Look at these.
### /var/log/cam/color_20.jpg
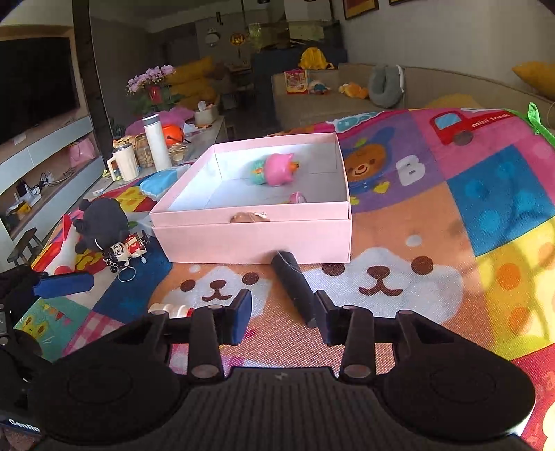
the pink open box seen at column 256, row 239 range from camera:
24 cm
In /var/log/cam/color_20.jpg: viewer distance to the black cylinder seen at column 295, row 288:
21 cm
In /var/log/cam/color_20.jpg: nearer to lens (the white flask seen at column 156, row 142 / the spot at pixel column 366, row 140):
the spot at pixel column 366, row 140
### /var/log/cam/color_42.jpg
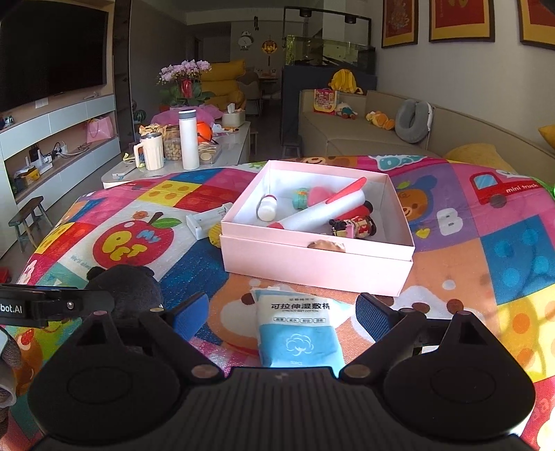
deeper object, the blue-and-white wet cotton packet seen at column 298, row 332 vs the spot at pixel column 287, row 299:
the spot at pixel column 287, row 299
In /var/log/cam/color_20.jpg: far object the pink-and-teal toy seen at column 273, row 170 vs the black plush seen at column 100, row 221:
the pink-and-teal toy
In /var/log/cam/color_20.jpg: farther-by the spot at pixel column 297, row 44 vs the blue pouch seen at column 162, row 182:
182 cm
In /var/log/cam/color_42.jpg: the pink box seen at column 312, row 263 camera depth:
26 cm
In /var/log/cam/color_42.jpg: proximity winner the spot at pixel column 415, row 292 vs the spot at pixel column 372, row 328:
the spot at pixel column 372, row 328
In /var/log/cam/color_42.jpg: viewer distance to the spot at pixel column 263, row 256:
27 cm
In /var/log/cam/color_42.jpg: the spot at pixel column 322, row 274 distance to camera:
26 cm
